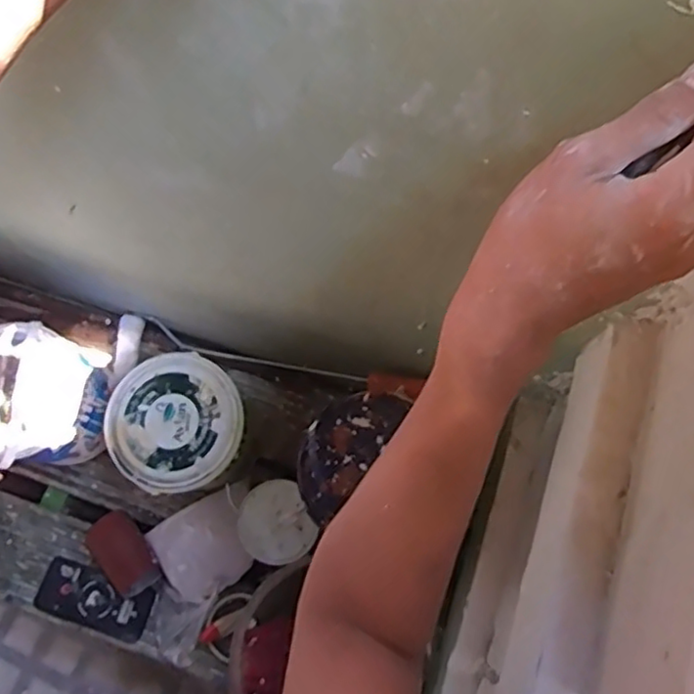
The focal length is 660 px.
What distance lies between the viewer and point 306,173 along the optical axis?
0.514 m

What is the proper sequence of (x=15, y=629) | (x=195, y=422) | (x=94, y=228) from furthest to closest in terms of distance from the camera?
(x=15, y=629), (x=195, y=422), (x=94, y=228)

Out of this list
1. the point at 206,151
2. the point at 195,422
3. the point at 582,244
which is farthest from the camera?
the point at 195,422

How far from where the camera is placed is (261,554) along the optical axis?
0.862 metres

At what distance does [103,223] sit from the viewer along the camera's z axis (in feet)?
2.493

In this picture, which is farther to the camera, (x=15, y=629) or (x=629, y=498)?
(x=15, y=629)

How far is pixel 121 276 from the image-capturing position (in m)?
0.917

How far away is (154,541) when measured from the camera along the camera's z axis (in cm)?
95.3

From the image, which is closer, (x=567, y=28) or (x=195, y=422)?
(x=567, y=28)

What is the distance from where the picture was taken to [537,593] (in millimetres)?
510

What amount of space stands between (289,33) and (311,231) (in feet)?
0.836

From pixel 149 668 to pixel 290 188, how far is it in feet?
4.026

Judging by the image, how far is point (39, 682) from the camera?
1.376m

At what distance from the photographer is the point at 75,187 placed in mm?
681

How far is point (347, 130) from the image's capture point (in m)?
0.445

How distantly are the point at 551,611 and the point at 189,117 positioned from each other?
45.8cm

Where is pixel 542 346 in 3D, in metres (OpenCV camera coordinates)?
(0.090, 0.000, 0.304)

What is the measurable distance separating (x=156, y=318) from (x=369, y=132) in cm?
68.5

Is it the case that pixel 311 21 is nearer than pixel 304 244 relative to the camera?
Yes

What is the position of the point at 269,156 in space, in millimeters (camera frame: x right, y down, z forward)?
(-60, -147, 509)

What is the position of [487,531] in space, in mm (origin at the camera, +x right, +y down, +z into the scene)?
(164, 216, 771)

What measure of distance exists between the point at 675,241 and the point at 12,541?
1017 mm

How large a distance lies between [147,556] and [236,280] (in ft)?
1.381
